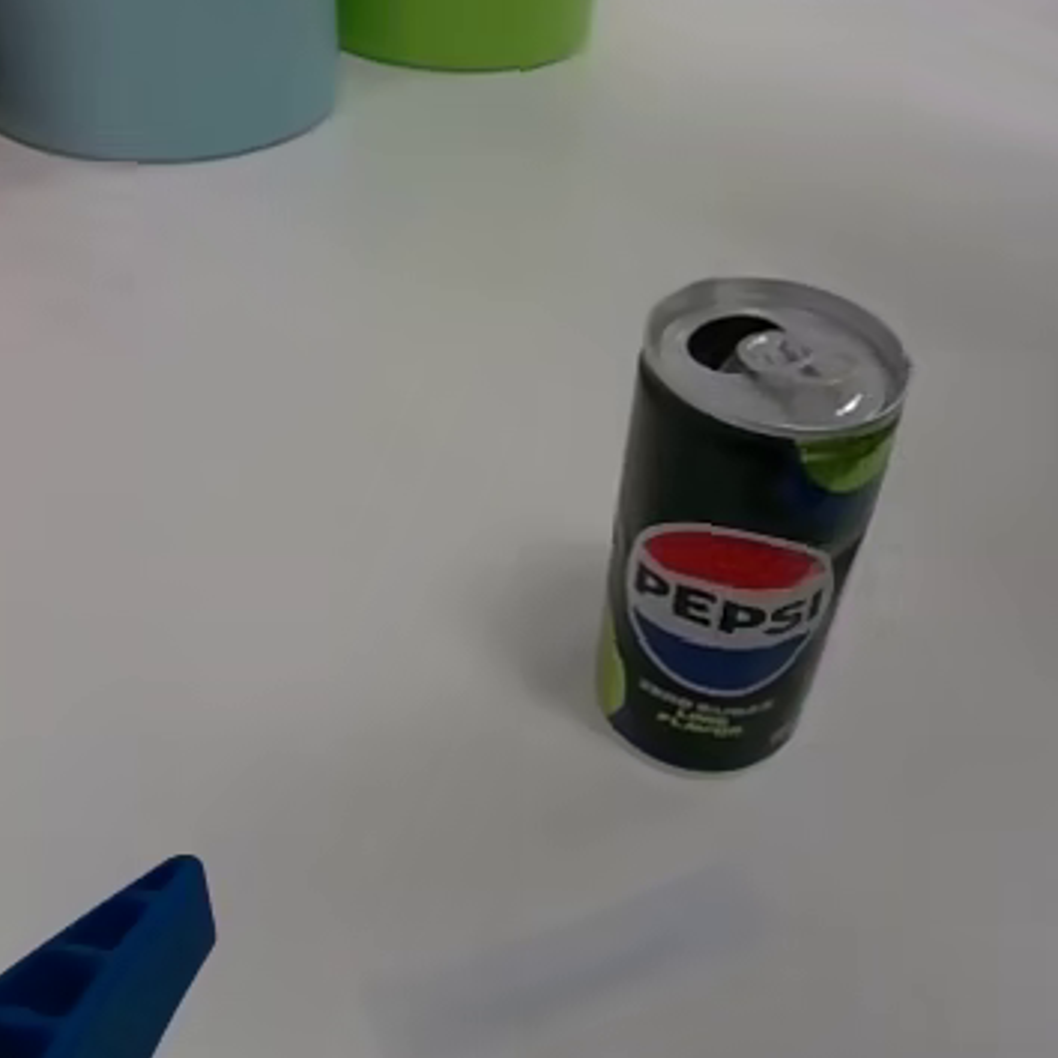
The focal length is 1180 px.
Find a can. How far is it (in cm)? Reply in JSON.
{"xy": [754, 455], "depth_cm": 21.4}
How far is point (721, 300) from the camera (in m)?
0.238
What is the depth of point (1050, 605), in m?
0.337
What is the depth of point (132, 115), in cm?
44.1
